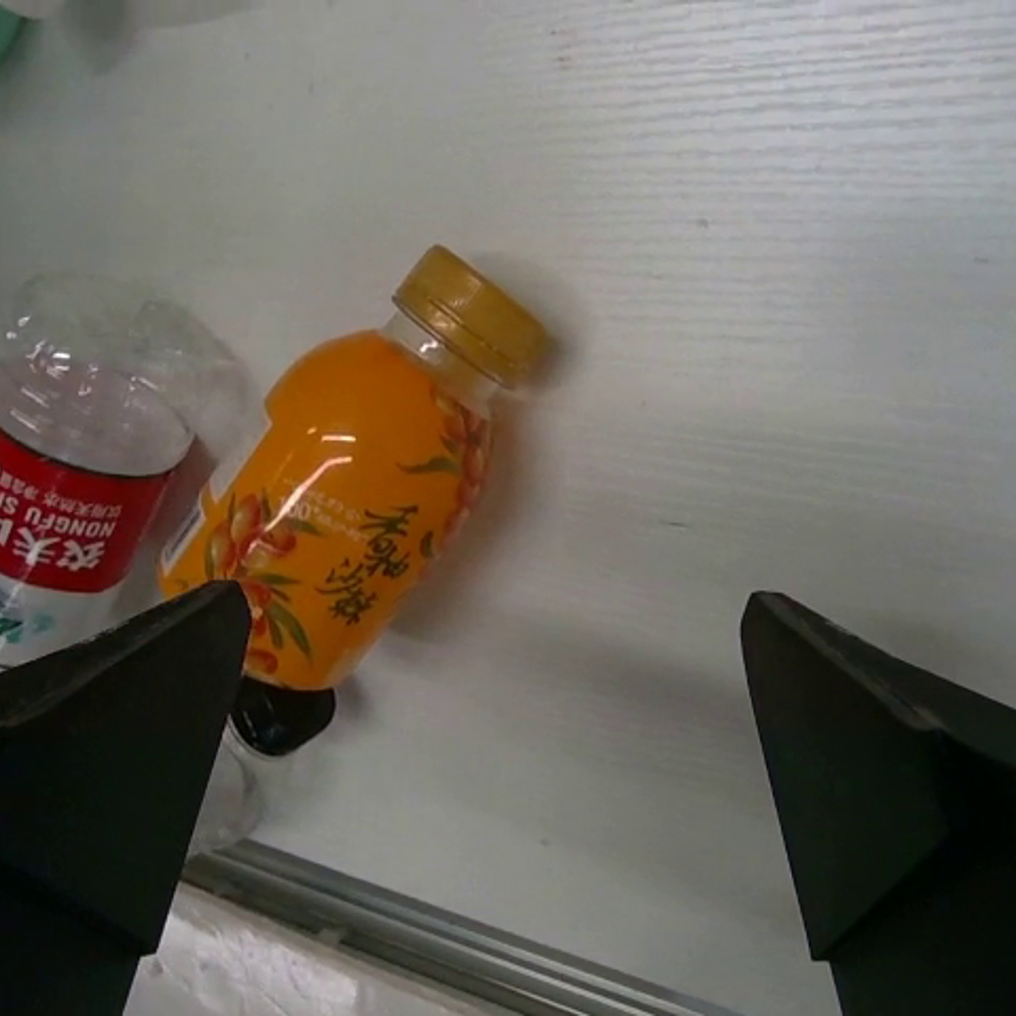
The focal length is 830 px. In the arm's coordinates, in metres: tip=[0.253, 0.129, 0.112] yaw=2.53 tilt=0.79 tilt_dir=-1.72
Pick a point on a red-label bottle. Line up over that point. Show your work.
Red-label bottle: pixel (51, 496)
Spot straight below the gripper: (648, 518)
Offset right in the picture ~ -0.180 m
Offset up in the picture ~ 0.001 m
Picture right, in the arm's axes = (cos(yaw), sin(yaw)) = (cos(2.53), sin(2.53)) = (-0.819, 0.574)
Picture up, in the arm's axes = (-sin(yaw), cos(yaw)) = (-0.574, -0.819)
Move = offset right * picture right + offset up * picture up = -0.180 * (-0.819, 0.574) + 0.001 * (-0.574, -0.819) = (0.147, -0.104) m
New position = tip + move = (0.253, 0.129) + (0.147, -0.104) = (0.400, 0.025) m
Length of the move = sqrt(0.147**2 + (-0.104)**2) = 0.180 m
Lined up to begin with (within 0.02 m)? 0.180 >= 0.02, so no
